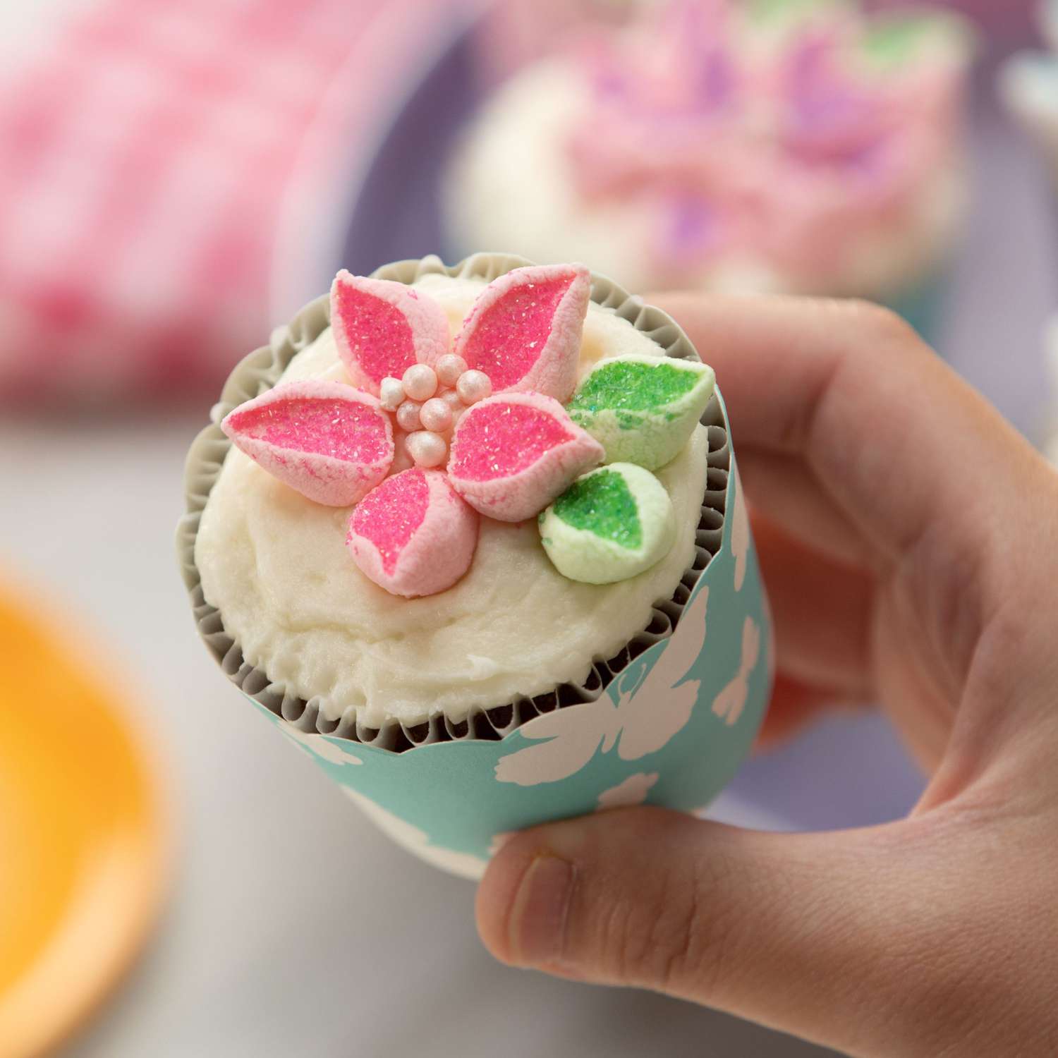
### The brown pleated cupcake liner seen at column 439, row 724 width? Answer in millimeters.
65 millimeters

### the cream cheese frosting seen at column 440, row 630 how wide
Answer in millimeters.
55 millimeters

### check: width of the cupcake seen at column 482, row 550 < 40 millimeters? Return a boolean.
false

### would the teal patterned cupcake wrapper seen at column 566, row 728 be more than 200 millimeters across
Return a boolean.
false

